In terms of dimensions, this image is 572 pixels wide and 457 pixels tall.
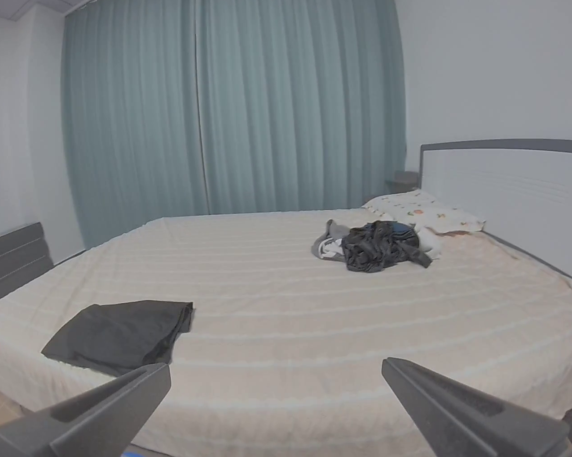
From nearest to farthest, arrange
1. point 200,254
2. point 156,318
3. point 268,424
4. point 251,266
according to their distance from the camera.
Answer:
point 268,424 → point 156,318 → point 251,266 → point 200,254

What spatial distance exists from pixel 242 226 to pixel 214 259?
0.490 m

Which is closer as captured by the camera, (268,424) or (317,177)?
(268,424)

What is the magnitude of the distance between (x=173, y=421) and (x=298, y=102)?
1.996 m

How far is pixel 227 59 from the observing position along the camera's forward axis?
1656 mm

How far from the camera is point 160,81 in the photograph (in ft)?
5.560

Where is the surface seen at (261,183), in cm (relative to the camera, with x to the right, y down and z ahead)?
(-19.8, -37.7, 193.6)

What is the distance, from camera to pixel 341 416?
0.269 metres

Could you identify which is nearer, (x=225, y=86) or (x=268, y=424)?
(x=268, y=424)

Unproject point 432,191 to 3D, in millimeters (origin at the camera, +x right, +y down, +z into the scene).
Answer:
(983, -262, 1425)

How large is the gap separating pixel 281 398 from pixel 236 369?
3.76 inches

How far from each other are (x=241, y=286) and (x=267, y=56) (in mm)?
1850

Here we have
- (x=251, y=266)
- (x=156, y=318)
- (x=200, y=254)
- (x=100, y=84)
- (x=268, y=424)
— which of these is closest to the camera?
(x=268, y=424)

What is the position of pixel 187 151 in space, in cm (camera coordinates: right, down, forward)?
(-84.2, -67.5, 186.5)

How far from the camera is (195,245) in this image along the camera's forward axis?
3.325ft

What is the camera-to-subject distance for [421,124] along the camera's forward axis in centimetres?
153.2

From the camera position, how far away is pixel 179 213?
6.604 feet

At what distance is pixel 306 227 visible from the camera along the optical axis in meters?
1.223

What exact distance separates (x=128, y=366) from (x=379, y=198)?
157.7 cm

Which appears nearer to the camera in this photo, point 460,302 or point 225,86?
point 460,302

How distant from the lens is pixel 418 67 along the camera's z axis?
1.420 meters

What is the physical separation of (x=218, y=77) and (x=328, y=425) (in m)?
2.191

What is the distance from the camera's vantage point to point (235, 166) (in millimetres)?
1903
